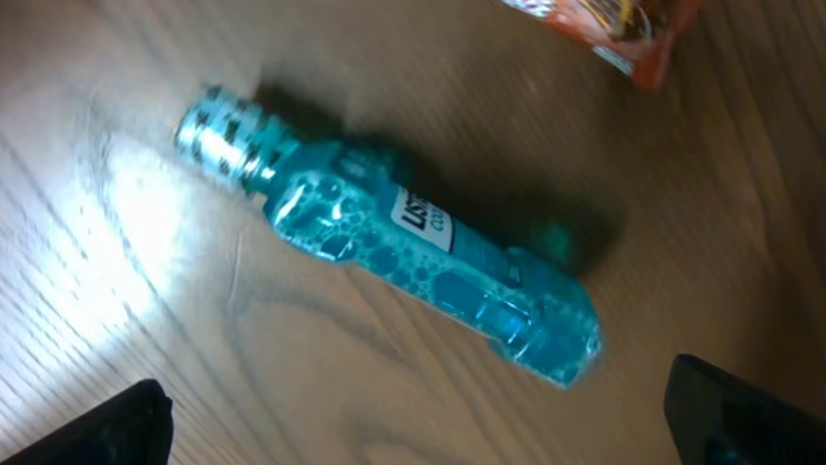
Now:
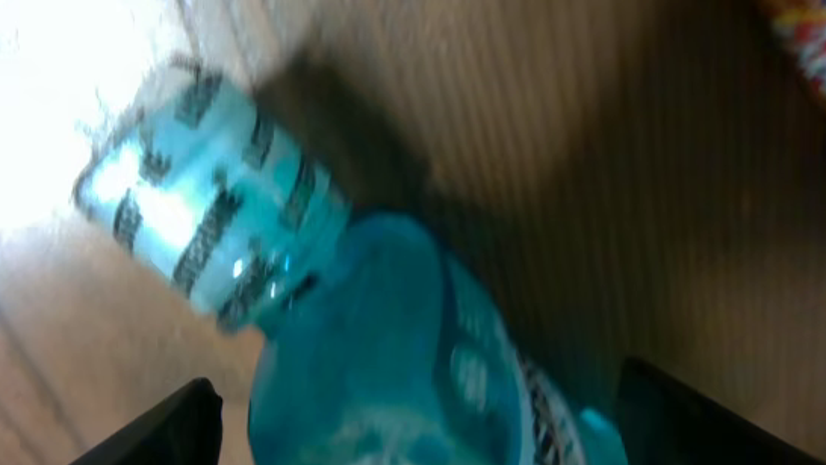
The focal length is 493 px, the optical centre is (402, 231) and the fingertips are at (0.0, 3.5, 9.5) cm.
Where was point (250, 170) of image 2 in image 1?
[238, 113]
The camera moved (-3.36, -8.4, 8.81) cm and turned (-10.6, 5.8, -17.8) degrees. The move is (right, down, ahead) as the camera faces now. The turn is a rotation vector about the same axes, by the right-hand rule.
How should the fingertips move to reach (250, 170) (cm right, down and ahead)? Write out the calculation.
In image 1: (238, 113)
Lens distortion: small
Corrected for the turn = (238, 113) rotated by (10.6, -5.8, 17.8) degrees = (231, -54)
Disparity in y = -54 - 170 = -224 px
Pixels from centre = -54 - 231 = -285 px
Depth = (focal length * move down - pixels from centre * move ahead) / disparity = (493 * (-8.4) - (-285) * 8.81) / (-224) = (-4141.2 - (-2510.85)) / (-224) = -1630.35 / (-224) = 7.3 cm
Right of the camera = (x - centre x) * depth / focal length = (250 - 402) * 7.3 / 493 = -2.3 cm
Down from the camera = (y - centre y) * depth / focal length = (170 - 231) * 7.3 / 493 = -0.9 cm
Offset = (right, down, depth) - fingertips = (-2.3, -0.9, 7.3) - (0.0, 3.5, 9.5) = (-2.3, -4.4, -2.2) cm
Would closing now pinch that exact spot? no
